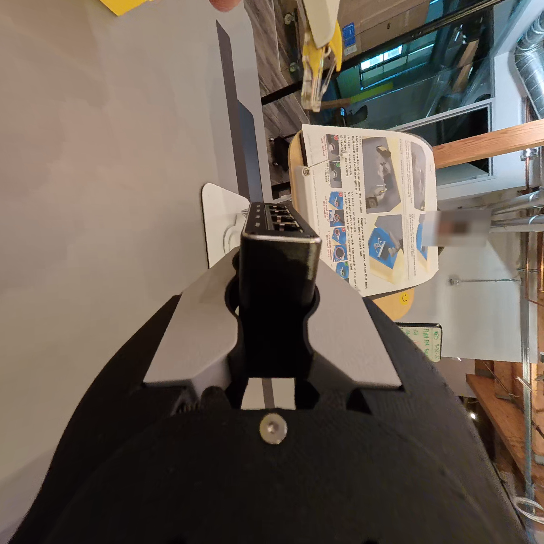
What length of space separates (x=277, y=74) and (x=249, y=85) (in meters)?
2.867

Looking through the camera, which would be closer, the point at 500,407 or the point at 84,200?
the point at 84,200

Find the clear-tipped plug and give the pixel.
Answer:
(313, 85)

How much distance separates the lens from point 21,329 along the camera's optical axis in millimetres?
185

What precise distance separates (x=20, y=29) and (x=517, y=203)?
402.0 cm

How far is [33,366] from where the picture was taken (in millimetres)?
189

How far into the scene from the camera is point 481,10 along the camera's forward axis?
1175 millimetres

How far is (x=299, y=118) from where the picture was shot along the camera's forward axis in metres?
3.424

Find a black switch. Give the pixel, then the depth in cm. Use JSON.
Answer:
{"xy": [276, 294], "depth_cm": 8.5}

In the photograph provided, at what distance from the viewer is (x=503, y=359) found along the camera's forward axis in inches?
147.20

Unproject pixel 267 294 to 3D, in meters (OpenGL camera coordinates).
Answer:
(-0.002, -0.008, -0.085)

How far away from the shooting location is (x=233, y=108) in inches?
19.70

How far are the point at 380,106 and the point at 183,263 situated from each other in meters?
5.344

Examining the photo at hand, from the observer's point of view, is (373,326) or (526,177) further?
(526,177)

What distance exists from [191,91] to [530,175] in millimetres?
4326

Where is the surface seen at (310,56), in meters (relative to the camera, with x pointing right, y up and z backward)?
(0.015, 0.083, -0.088)

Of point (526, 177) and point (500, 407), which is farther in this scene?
point (500, 407)

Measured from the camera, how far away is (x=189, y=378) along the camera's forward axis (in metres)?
0.063

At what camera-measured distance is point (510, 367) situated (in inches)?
184.98
